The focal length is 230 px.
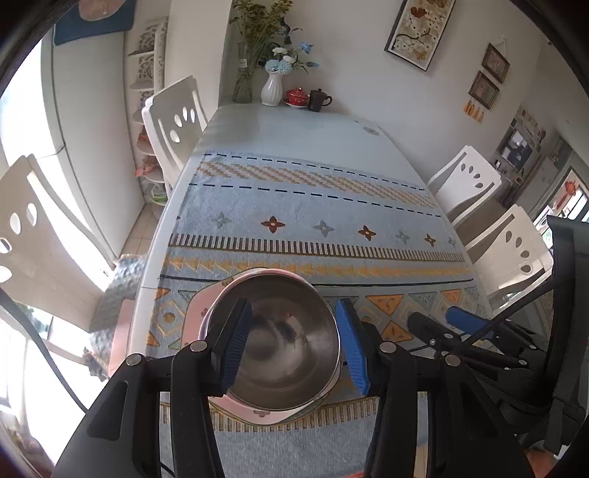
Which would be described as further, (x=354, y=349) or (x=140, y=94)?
(x=140, y=94)

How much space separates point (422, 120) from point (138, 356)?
57.48 inches

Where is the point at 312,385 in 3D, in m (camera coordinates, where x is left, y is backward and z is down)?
(-0.018, -0.170, 0.122)

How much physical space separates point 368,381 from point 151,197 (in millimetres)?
1335

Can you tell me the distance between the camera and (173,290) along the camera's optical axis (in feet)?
0.983

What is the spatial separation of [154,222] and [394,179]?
4.361 feet

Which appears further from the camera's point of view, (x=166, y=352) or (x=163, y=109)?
(x=163, y=109)

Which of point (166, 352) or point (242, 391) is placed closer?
point (242, 391)

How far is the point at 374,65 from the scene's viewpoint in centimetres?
78.1

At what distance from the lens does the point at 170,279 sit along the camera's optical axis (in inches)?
12.13

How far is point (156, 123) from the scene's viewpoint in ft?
1.350

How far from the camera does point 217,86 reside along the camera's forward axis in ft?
2.269

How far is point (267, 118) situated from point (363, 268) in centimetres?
66.8

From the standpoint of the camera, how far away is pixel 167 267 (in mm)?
319

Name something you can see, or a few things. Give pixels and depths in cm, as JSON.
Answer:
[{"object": "patterned blue cloth", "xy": [313, 221], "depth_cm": 45.1}, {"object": "white vase", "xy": [272, 86], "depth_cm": 78.7}, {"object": "pink flowered plate", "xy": [195, 313], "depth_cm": 24.6}, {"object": "steel bowl", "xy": [276, 342], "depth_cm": 20.0}, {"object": "dark mug", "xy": [318, 100], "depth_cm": 88.3}, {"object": "red pot", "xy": [296, 96], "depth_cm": 84.4}]

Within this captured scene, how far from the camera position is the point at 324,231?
439 millimetres

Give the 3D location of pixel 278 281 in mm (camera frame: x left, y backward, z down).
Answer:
(12, -198, 31)

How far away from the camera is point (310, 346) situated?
0.201m
